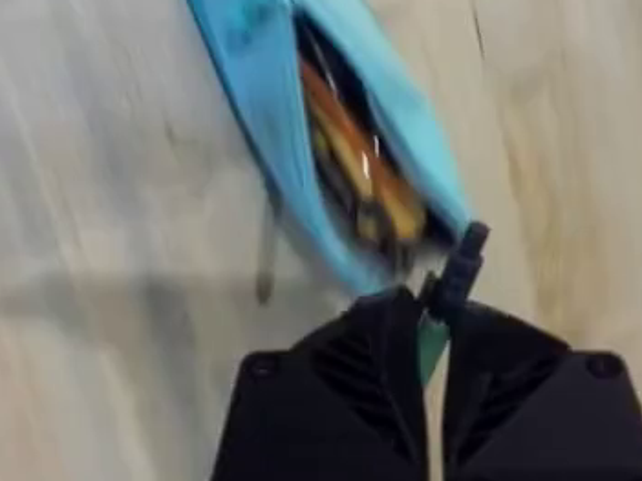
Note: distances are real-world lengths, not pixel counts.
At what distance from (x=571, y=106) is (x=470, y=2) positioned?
0.345ft

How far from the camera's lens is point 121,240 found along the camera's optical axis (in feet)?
1.302

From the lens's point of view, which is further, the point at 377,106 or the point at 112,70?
the point at 112,70

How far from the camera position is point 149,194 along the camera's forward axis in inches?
15.73

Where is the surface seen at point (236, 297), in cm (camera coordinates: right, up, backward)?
(-4.9, -3.4, -41.5)

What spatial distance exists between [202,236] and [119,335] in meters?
0.072

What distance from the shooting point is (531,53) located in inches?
18.06

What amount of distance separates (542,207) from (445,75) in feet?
0.386

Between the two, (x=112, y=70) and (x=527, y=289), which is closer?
(x=112, y=70)

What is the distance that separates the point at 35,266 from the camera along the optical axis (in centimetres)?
38.7

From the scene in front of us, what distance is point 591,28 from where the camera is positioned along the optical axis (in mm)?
470

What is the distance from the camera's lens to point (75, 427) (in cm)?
39.5

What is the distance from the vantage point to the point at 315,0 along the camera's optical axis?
0.322m

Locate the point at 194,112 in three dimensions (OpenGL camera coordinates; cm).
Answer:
(-7.1, 7.3, -40.4)

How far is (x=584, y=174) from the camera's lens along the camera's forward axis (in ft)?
1.560

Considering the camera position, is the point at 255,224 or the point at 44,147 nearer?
the point at 44,147

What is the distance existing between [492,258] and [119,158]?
24.5 cm
